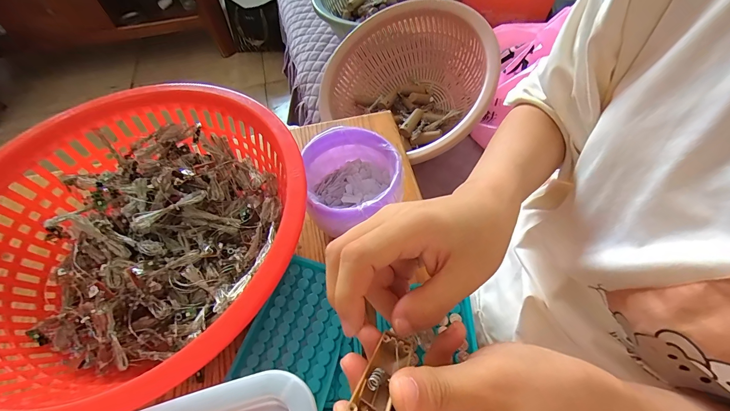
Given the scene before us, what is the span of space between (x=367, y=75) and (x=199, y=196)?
0.413 meters

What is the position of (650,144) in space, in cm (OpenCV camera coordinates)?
(17.9, -3.8, 20.4)

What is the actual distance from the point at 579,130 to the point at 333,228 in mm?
240

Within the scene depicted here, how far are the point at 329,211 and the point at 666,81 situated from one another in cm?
25.5

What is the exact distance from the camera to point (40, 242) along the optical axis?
1.140 ft

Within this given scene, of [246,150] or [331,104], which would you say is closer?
[246,150]

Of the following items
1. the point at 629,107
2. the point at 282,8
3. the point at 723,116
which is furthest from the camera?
the point at 282,8

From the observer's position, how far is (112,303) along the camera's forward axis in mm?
307

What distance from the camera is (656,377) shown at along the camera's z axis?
242 mm

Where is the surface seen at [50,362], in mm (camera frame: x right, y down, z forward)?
(-276, 138, 286)

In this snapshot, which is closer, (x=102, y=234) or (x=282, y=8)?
(x=102, y=234)

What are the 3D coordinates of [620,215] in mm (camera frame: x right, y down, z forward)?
(182, 7, 232)

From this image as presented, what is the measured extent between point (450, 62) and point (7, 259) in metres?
0.645

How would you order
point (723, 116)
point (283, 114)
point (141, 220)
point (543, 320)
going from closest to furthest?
point (723, 116), point (543, 320), point (141, 220), point (283, 114)

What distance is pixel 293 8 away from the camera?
0.915m

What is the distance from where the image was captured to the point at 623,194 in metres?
0.227

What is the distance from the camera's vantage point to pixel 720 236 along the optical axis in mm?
175

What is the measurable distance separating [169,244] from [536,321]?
0.370 metres

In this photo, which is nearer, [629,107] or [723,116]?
[723,116]

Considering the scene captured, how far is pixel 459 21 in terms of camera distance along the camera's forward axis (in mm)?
508

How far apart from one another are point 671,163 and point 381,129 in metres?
0.335

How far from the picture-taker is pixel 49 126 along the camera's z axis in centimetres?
34.3

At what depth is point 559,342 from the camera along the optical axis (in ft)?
0.925
